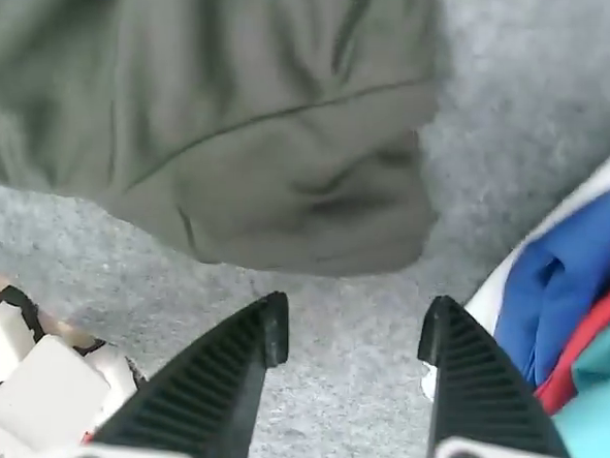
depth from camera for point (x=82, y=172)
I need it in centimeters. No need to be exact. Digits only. 21
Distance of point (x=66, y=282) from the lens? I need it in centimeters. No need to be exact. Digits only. 23
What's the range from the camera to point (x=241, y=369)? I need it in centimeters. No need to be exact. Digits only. 10
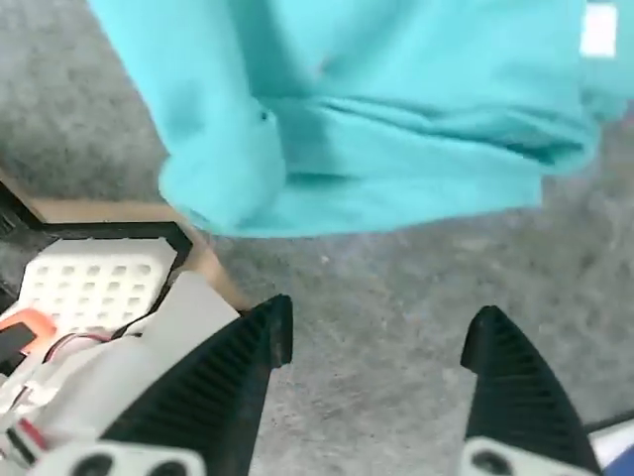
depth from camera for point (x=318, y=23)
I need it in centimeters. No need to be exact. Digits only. 15
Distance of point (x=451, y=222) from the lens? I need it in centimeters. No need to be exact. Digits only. 18
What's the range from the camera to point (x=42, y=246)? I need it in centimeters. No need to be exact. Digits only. 20
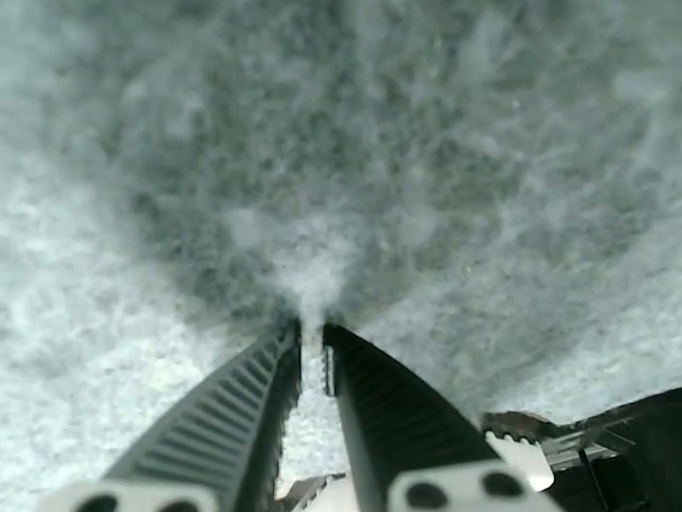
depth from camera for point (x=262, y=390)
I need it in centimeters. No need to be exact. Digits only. 10
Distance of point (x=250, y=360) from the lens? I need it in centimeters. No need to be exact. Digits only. 11
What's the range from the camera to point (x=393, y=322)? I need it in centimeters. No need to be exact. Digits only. 13
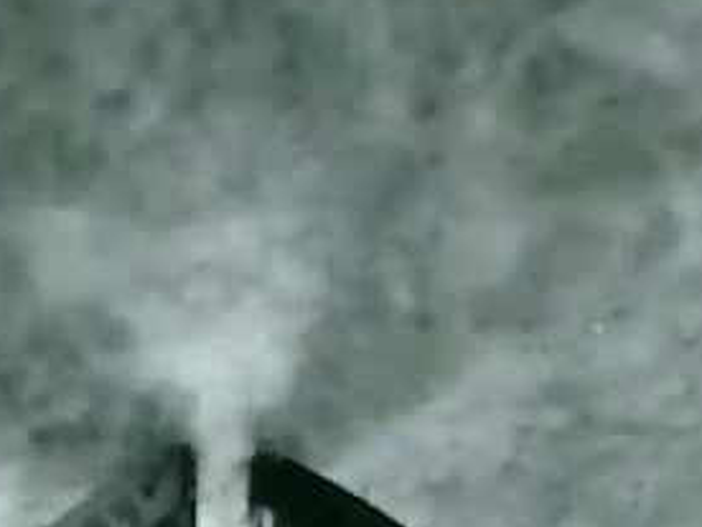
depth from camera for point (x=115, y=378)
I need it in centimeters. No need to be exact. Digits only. 12
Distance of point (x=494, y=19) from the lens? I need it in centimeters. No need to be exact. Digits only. 9
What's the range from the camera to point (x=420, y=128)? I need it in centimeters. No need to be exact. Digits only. 10
